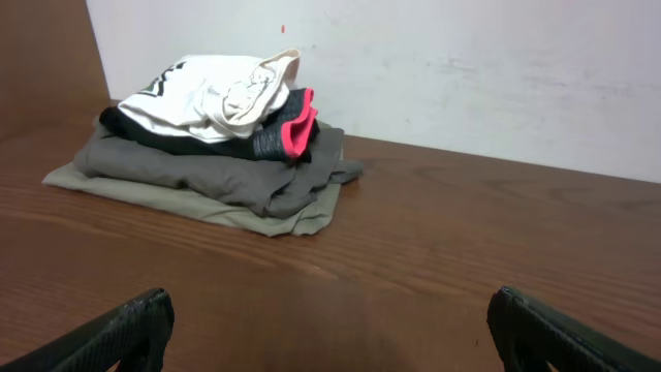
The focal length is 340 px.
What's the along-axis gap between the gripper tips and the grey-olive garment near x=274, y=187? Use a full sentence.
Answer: Along the gripper's pointing direction, the grey-olive garment near x=274, y=187 lies ahead of the fingertips by 240 millimetres.
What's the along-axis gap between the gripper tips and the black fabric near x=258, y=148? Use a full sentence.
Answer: Along the gripper's pointing direction, the black fabric near x=258, y=148 lies ahead of the fingertips by 282 millimetres.
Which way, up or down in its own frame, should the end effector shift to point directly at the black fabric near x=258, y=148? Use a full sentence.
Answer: In the tool frame, pointing straight at the black fabric near x=258, y=148 requires the gripper to move down.
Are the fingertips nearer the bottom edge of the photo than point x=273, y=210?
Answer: Yes.
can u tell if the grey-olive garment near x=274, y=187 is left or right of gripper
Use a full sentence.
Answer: Aligning the TCP with the grey-olive garment near x=274, y=187 requires a shift to the left.
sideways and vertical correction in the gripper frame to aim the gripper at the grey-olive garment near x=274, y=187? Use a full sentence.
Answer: The alignment correction needed for the grey-olive garment near x=274, y=187 in the gripper's own frame is 61 millimetres left and 82 millimetres down.
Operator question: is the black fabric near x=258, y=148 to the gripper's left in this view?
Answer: Yes
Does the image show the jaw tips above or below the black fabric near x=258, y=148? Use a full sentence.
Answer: In the image, the jaw tips are below the black fabric near x=258, y=148.
